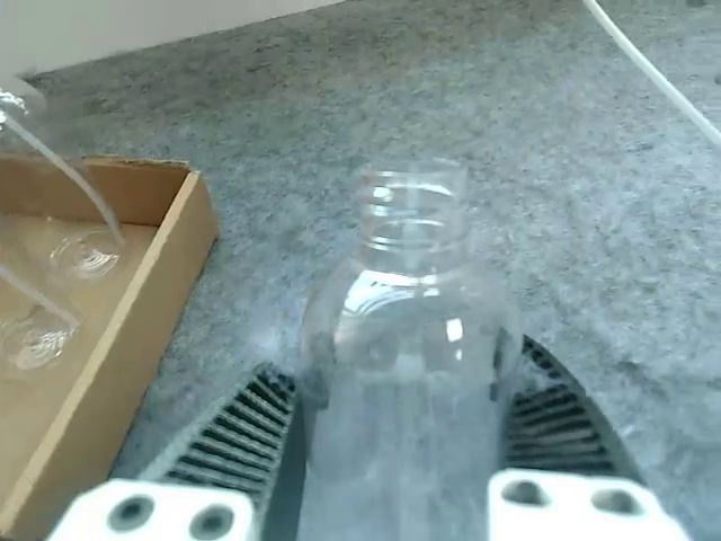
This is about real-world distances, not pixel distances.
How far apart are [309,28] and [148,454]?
317 millimetres

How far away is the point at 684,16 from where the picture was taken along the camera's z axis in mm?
370

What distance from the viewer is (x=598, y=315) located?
22.1cm

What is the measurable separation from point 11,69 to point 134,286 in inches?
10.86

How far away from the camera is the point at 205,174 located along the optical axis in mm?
289

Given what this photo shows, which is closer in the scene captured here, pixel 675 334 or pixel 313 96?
pixel 675 334

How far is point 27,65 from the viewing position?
0.359 metres

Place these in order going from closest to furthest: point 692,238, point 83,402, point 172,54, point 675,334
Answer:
point 83,402
point 675,334
point 692,238
point 172,54

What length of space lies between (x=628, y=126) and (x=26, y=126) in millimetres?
303

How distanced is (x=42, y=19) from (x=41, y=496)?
328 mm

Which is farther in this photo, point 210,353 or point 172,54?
point 172,54

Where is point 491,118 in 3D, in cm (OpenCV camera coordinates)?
(8.0, -9.1, 30.8)

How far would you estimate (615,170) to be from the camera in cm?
27.5

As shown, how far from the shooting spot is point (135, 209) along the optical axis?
0.834ft

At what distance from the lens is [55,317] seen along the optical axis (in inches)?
9.08

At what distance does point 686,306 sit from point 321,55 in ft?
0.900

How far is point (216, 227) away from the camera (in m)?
0.253

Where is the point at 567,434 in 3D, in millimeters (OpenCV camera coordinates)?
(36, 28, 88)

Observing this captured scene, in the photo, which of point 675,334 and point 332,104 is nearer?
point 675,334

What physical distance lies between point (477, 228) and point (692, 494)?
0.455ft

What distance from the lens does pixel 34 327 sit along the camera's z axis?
0.747 feet

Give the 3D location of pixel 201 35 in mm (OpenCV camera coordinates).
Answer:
(-119, -176, 384)

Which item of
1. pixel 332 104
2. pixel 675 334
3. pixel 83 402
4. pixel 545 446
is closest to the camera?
pixel 545 446
